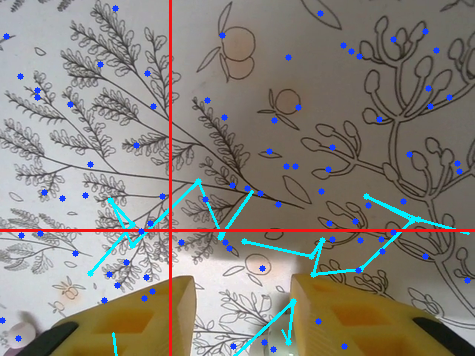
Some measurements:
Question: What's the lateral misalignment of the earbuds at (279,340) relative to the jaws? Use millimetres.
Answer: 13 mm right

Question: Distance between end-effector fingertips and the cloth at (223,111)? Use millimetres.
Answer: approx. 56 mm

